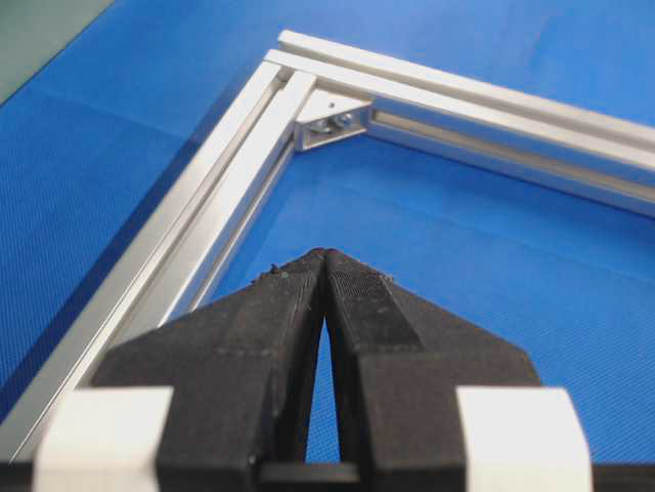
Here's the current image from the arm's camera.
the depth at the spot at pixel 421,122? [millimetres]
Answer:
About 324 millimetres.
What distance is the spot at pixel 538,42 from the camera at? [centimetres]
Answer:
It's 39.8 centimetres away.
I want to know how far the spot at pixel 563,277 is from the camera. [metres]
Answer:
Estimated at 0.284 metres.
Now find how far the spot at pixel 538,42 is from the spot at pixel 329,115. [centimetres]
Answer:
It's about 16.7 centimetres.
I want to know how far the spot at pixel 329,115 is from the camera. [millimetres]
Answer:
Depth: 313 millimetres.
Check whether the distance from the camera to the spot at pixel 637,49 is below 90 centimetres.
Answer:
yes
